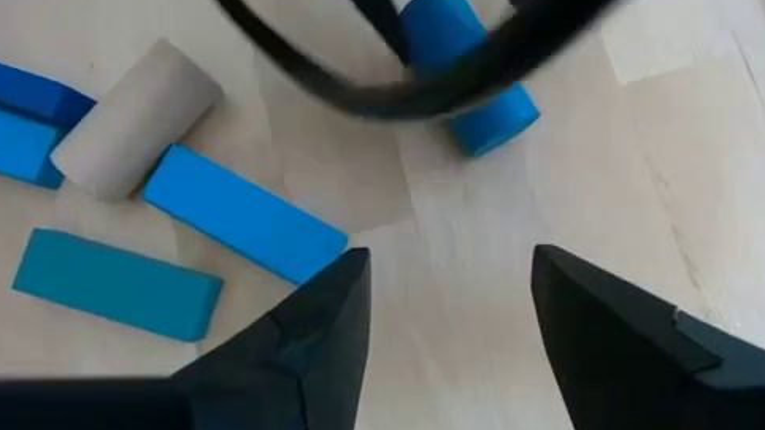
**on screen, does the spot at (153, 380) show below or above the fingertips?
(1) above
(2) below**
(2)

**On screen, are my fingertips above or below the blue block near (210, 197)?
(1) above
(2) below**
(2)

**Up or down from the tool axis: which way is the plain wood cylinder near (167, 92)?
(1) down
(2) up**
(2)

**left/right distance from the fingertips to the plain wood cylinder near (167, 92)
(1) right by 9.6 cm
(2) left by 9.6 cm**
(2)

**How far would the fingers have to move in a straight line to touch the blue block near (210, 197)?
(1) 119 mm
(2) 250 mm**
(1)

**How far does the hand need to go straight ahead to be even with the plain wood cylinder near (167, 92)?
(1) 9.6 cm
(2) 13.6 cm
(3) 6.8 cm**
(1)

